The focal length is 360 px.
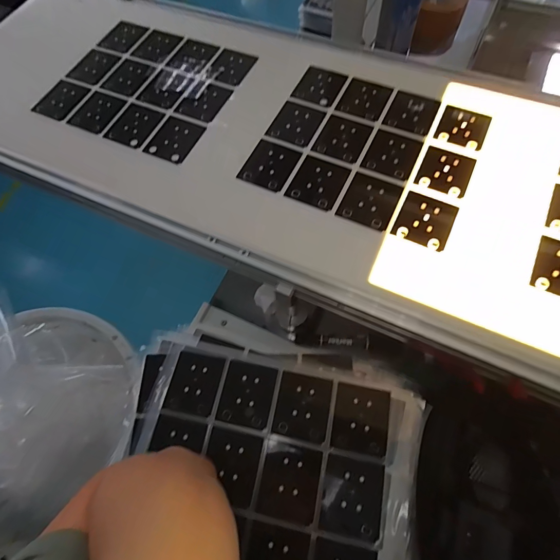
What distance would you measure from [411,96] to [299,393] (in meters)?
0.383

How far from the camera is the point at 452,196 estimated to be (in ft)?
1.242

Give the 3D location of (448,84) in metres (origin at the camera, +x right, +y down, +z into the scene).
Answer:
(0.212, -0.246, 0.448)

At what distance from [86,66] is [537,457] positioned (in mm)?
735

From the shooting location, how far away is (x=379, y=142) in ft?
1.358

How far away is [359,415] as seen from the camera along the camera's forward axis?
369mm

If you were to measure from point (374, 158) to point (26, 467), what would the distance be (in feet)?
2.442

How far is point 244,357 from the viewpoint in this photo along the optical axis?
402 mm

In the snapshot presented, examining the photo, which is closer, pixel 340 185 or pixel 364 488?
pixel 364 488

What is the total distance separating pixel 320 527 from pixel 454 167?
1.284ft

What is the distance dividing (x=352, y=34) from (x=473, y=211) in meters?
0.366

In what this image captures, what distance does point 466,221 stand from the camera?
1.198 feet

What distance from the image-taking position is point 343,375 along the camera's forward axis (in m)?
0.389

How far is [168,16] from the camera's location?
564mm

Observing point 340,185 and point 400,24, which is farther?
point 400,24

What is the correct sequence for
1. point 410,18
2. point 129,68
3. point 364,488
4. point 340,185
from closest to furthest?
point 364,488 < point 340,185 < point 129,68 < point 410,18

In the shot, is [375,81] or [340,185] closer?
[340,185]

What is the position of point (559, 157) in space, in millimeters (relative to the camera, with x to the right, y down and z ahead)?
(306, -134, 391)

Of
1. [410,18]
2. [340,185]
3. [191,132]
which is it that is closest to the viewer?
[340,185]

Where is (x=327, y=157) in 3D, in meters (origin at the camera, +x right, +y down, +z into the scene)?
(0.054, -0.141, 0.411)

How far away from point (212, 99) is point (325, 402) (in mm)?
390

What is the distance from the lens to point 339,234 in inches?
14.59

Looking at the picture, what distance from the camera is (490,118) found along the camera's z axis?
0.418m
